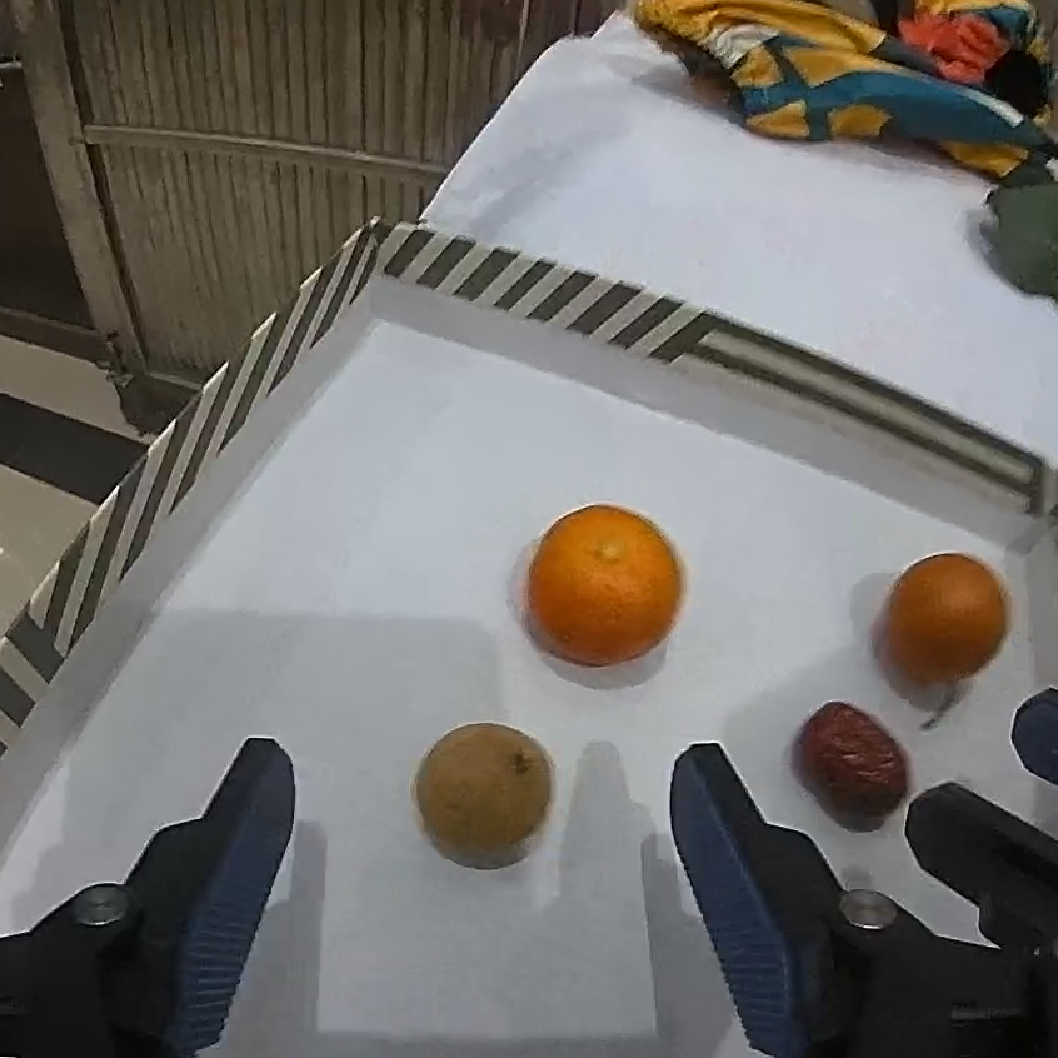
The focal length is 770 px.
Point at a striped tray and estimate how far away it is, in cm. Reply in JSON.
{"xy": [189, 460], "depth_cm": 16.4}
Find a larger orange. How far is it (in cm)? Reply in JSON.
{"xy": [604, 585], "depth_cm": 15.2}
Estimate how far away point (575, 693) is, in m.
0.166
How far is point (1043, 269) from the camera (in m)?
0.285
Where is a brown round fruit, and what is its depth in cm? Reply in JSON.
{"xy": [483, 794], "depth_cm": 13.1}
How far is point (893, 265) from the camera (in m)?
0.286
